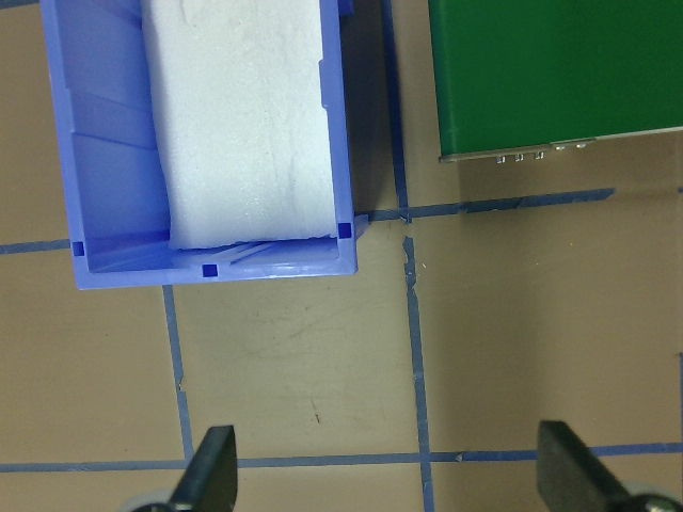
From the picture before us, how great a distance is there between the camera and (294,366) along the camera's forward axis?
48.5 centimetres

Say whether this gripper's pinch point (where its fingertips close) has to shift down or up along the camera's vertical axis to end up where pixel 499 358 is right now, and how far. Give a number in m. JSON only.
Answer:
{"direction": "down", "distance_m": 0.037}

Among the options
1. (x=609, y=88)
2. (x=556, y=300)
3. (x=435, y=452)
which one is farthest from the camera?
(x=435, y=452)

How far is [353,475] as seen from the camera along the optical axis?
0.490m

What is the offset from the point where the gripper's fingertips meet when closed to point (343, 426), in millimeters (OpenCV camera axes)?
(-14, 108, 326)

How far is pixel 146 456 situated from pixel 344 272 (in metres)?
0.340

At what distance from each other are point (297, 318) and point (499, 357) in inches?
7.65

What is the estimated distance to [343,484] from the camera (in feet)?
1.618

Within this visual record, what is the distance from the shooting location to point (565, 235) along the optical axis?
44.2cm

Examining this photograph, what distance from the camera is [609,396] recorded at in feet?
1.488

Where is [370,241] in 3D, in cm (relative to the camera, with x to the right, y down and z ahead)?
(2.5, -1.5, 46.2)

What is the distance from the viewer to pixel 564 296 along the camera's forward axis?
0.448 m

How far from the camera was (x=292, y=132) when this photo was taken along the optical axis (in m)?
0.428

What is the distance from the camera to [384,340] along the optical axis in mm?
471

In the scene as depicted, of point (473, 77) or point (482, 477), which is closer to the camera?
point (473, 77)

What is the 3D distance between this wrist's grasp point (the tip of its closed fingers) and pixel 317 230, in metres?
0.291

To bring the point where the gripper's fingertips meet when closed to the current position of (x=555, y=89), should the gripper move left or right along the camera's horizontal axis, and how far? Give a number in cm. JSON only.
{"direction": "right", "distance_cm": 14.2}

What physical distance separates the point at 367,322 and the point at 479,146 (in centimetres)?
19.3

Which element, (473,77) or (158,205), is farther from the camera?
(158,205)

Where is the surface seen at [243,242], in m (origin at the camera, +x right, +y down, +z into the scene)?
(-0.091, -0.014, 0.446)

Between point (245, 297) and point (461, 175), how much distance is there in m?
0.233

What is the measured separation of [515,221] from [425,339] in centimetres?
13.7

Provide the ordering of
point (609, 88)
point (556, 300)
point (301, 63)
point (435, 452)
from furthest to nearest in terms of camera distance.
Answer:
point (435, 452), point (556, 300), point (301, 63), point (609, 88)

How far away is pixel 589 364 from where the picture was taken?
452mm

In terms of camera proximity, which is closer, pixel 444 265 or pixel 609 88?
pixel 609 88

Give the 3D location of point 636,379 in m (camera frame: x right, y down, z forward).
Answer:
(0.266, 0.111, 0.449)

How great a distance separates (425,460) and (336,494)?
96mm
